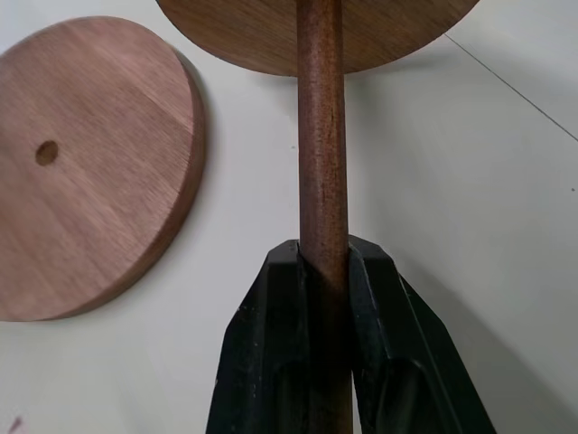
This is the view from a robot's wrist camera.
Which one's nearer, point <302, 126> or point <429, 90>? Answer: point <302, 126>
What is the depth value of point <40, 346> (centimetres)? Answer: approx. 15 cm
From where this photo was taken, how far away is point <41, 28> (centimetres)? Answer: approx. 20 cm
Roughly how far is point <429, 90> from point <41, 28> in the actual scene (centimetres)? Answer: approx. 21 cm
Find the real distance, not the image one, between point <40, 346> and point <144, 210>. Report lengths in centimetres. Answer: approx. 7 cm
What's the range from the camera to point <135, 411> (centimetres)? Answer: approx. 13 cm
